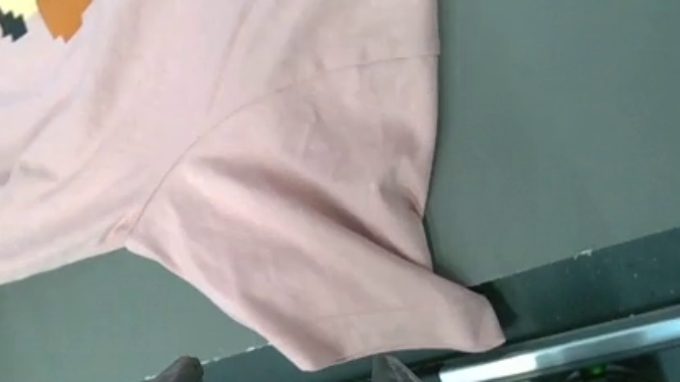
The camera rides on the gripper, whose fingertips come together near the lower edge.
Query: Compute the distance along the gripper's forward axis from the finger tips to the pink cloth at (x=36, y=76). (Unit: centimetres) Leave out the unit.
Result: 28.3
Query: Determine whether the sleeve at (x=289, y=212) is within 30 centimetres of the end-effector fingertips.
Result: yes
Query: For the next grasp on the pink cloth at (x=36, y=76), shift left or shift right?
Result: left
